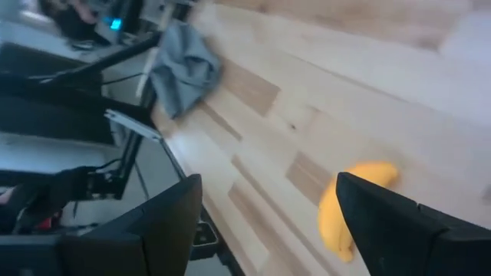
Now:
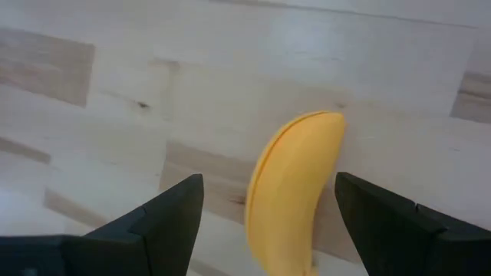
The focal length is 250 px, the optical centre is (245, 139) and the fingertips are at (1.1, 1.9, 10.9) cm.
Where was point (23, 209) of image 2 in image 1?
[221, 160]
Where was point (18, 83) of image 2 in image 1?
[239, 95]
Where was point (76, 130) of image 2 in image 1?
[257, 129]
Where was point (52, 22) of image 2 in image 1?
[265, 71]
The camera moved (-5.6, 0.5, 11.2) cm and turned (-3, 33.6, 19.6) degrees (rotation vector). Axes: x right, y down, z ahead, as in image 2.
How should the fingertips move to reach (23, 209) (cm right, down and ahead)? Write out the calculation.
In image 1: (221, 160)
Lens distortion: small, but the shift is too small to rely on once the turn is undone
Depth ≈ 20.7 cm
Right of the camera ≈ -18.7 cm
Down from the camera ≈ 5.9 cm
From the fingertips = (right, down, depth) − fingertips = (-18.7, 5.9, 20.7) − (1.1, 1.9, 10.9) = (-19.8, 4.0, 9.8) cm
Between the fingers? no
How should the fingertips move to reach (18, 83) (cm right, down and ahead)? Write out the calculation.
In image 1: (239, 95)
Lens distortion: small, but the shift is too small to rely on once the turn is undone
Depth ≈ 20.1 cm
Right of the camera ≈ -18.6 cm
Down from the camera ≈ -4.6 cm
From the fingertips = (right, down, depth) − fingertips = (-18.6, -4.6, 20.1) − (1.1, 1.9, 10.9) = (-19.7, -6.5, 9.2) cm
Between the fingers? no
